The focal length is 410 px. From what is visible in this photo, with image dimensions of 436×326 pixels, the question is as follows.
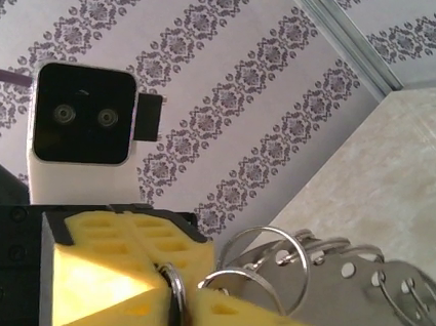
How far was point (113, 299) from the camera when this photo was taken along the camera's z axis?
0.10 m

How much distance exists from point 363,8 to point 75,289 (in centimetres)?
73.6

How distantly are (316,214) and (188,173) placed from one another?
0.771 feet

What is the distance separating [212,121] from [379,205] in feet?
1.05

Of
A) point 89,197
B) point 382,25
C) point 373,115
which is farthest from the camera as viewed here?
point 373,115

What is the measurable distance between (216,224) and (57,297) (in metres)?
0.66

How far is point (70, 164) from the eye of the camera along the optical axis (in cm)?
16.8

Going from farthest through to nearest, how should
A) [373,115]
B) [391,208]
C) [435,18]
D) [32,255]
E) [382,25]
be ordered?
[373,115] → [382,25] → [435,18] → [391,208] → [32,255]

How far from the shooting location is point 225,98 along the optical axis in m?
0.75

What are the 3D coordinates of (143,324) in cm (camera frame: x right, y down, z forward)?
(-1.4, 2.9, 7.3)

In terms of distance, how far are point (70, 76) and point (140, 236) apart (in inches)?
2.92

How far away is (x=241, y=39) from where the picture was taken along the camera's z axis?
742 millimetres

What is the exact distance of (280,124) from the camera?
2.561ft

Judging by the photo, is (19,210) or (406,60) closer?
(19,210)

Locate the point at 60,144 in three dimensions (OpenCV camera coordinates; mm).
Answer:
(-66, -8, 164)

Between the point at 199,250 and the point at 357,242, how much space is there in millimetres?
454

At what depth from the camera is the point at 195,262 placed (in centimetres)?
11.6

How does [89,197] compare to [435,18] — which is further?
[435,18]

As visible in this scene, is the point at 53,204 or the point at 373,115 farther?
the point at 373,115

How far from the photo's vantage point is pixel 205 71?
73.0 centimetres

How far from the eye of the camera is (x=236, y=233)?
30.53 inches

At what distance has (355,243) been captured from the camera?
535 millimetres

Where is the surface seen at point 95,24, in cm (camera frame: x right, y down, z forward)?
(-20.9, -23.8, 66.9)
